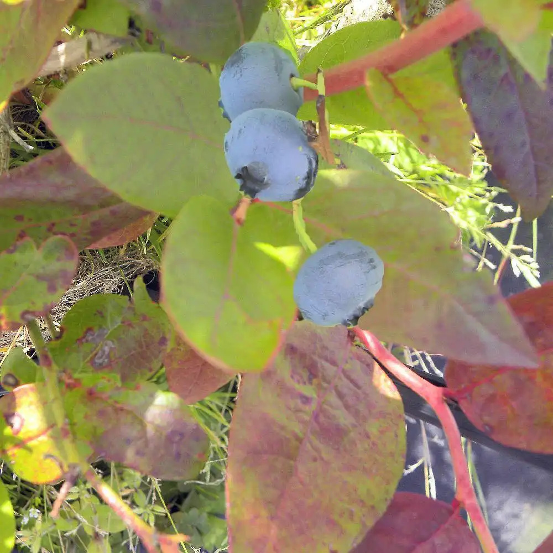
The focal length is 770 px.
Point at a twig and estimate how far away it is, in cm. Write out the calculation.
Position in the image: (79, 52)
Edge pixels: (36, 75), (129, 38)
Size in pixels = sqrt((129 - 36)^2 + (75 - 38)^2) = 100 px
Physical size: about 2.0 cm
Depth = focal length * physical size / size in pixels = 770 * 2.0 / 100 = 15.4 cm
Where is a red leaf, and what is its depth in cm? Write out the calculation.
Position in the image: (191, 373)
Edge pixels: (166, 353), (214, 391)
Size in pixels = sqrt((214 - 166)^2 + (391 - 353)^2) = 61 px
Physical size: about 1.4 cm
Depth = focal length * physical size / size in pixels = 770 * 1.4 / 61 = 17.7 cm
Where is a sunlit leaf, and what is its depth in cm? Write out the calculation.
Position in the image: (417, 269)
Edge pixels: (321, 171), (518, 365)
Size in pixels = sqrt((518 - 321)^2 + (365 - 171)^2) = 276 px
Physical size: about 4.5 cm
Depth = focal length * physical size / size in pixels = 770 * 4.5 / 276 = 12.6 cm
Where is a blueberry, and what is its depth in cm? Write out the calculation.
Position in the image: (270, 155)
Edge pixels: (238, 115), (303, 195)
Size in pixels = sqrt((303 - 238)^2 + (195 - 115)^2) = 103 px
Physical size: about 1.5 cm
Depth = focal length * physical size / size in pixels = 770 * 1.5 / 103 = 11.2 cm
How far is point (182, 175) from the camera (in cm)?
12.0
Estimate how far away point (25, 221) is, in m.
0.137
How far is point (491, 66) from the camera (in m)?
0.127
